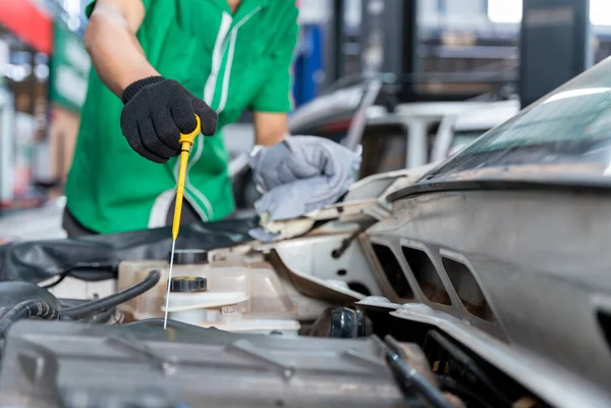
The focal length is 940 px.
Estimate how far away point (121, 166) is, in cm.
164.7
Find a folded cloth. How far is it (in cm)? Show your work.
Location: (301, 175)
Endpoints: (259, 188), (359, 157)
Size in the image = sqrt((359 - 259)**2 + (188 - 157)**2) = 105 px
Physical size ~ 15.7 cm
Depth = focal length * physical size / size in the image = 940 * 15.7 / 105 = 140.6 cm
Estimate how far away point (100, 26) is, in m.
1.39
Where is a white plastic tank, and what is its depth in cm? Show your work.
Location: (213, 295)
Endpoints: (119, 278), (294, 307)
Size in the image = sqrt((294 - 119)**2 + (307 - 278)**2) = 177 px
Physical size ~ 23.5 cm
Depth = focal length * physical size / size in the image = 940 * 23.5 / 177 = 124.8 cm
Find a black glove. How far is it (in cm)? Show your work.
Location: (162, 116)
Endpoints: (121, 117), (216, 115)
Size in the image = sqrt((216 - 121)**2 + (117 - 115)**2) = 95 px
Physical size ~ 11.5 cm
Depth = focal length * physical size / size in the image = 940 * 11.5 / 95 = 113.8 cm
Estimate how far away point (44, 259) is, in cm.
133.9
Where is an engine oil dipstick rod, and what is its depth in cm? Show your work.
Location: (177, 207)
Endpoints: (163, 327), (196, 115)
Size in the image = sqrt((196 - 163)**2 + (327 - 115)**2) = 215 px
Physical size ~ 26.2 cm
Depth = focal length * physical size / size in the image = 940 * 26.2 / 215 = 114.5 cm
